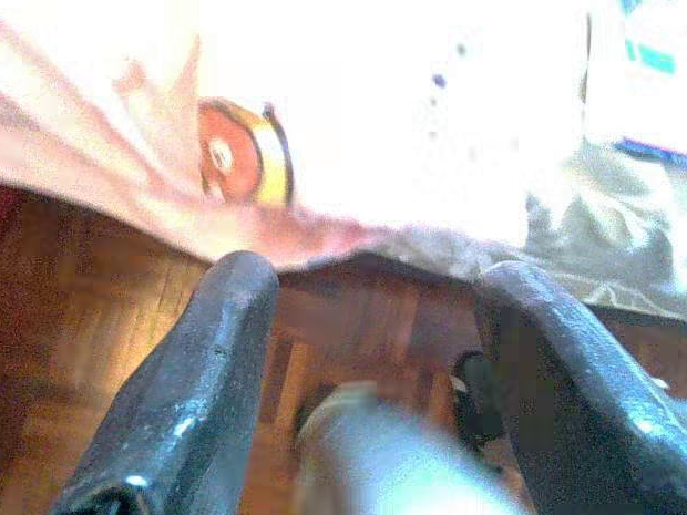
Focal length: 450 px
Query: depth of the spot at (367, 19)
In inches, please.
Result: Estimated at 8.4 in.
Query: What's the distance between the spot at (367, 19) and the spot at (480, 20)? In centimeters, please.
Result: My estimate is 8.2 cm.
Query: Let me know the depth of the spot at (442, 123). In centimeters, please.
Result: Around 24.0 cm.
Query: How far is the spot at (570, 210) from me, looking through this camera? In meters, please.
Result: 0.305 m from the camera.
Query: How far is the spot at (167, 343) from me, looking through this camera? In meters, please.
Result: It's about 0.066 m away.
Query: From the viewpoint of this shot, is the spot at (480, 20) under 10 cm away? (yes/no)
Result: No
